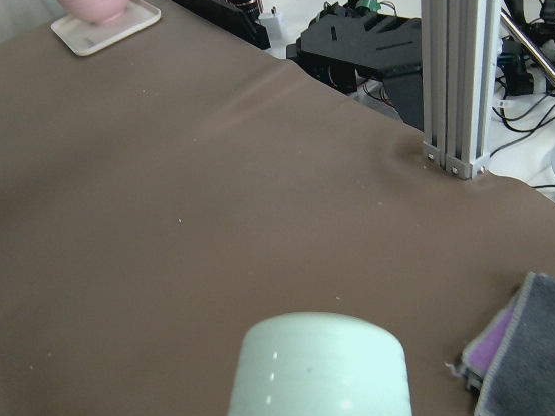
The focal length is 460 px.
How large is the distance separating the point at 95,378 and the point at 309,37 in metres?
0.610

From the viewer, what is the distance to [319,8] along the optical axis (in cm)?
115.6

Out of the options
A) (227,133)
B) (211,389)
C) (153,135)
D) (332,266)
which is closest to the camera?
(211,389)

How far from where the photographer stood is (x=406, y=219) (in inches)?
19.09

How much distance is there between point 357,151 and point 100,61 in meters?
0.678

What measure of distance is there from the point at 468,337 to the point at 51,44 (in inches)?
46.10

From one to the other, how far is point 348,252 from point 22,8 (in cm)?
178.7

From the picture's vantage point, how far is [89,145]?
0.750m

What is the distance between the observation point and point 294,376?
135 mm

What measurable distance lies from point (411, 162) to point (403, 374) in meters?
0.419

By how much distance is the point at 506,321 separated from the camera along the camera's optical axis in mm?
376

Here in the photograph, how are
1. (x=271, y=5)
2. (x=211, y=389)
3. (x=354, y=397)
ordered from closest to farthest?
(x=354, y=397) → (x=211, y=389) → (x=271, y=5)

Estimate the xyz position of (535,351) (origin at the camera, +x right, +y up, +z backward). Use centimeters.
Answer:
(19.5, -10.9, -35.3)

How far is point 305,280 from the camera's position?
0.461 metres

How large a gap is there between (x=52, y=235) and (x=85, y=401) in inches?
10.41

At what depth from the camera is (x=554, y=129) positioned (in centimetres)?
66.4

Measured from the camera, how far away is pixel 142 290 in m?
0.504

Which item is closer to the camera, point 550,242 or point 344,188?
point 550,242

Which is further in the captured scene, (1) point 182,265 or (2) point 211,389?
(1) point 182,265

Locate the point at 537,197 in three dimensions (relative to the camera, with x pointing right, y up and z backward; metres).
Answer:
(0.256, 0.010, -0.458)

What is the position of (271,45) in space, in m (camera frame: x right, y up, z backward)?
(-0.014, 0.372, -1.060)

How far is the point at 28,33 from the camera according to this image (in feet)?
4.123

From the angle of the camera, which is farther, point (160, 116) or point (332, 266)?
point (160, 116)
